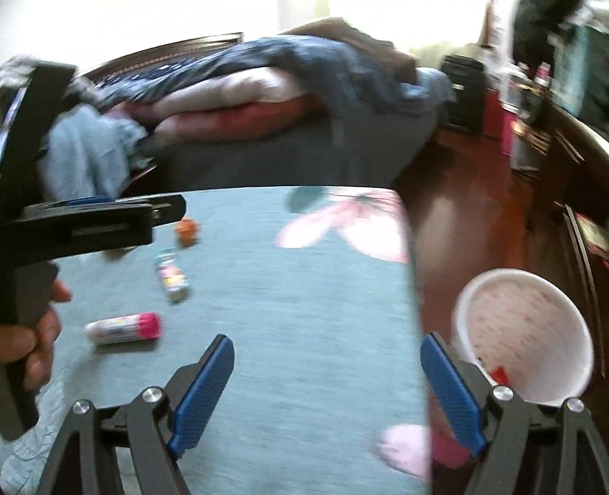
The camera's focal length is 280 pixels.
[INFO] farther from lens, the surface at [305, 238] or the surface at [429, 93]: surface at [429, 93]
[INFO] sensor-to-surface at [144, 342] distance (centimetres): 21.7
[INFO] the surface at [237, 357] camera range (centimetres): 20.1
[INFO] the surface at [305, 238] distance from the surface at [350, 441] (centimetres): 21.2
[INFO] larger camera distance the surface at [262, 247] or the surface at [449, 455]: surface at [449, 455]
